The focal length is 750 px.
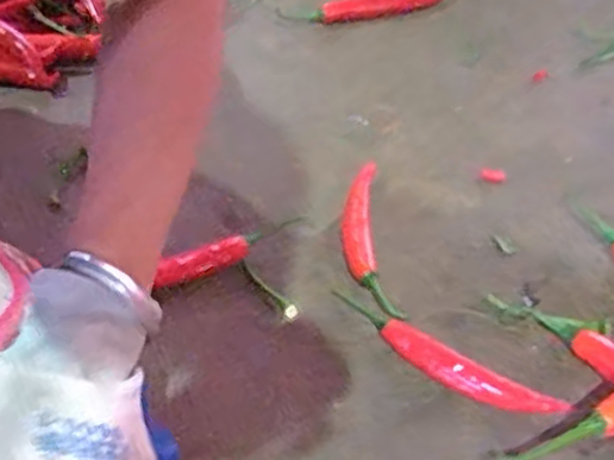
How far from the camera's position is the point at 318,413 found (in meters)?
0.424

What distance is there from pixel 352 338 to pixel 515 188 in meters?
0.182

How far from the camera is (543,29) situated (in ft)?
2.317

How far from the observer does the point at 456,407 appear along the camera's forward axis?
0.423 metres

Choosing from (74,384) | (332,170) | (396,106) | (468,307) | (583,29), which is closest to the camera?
(74,384)

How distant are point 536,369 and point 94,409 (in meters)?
0.255

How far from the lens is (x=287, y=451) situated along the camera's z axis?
1.341 feet

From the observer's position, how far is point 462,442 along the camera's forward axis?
1.351 ft

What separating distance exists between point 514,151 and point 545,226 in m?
0.087

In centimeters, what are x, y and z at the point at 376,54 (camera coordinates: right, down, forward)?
(6.1, -15.8, 68.3)

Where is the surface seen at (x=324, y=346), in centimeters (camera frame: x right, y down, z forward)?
(1.0, 7.0, 45.5)

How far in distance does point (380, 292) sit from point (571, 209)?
0.162 m

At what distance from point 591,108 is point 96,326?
461 millimetres

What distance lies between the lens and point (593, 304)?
0.473 meters

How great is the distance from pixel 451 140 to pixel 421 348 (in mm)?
216

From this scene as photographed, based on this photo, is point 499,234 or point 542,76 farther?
point 542,76

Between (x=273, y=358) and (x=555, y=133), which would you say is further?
(x=555, y=133)

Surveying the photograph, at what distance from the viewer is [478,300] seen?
47.5cm

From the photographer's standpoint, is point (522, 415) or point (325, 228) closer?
point (522, 415)

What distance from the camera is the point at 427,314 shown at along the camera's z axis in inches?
18.24

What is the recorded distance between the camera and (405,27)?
2.317 feet

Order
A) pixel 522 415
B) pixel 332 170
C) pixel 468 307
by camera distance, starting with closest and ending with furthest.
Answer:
pixel 522 415 < pixel 468 307 < pixel 332 170

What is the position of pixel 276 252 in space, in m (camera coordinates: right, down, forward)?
(-0.021, 0.015, 0.504)
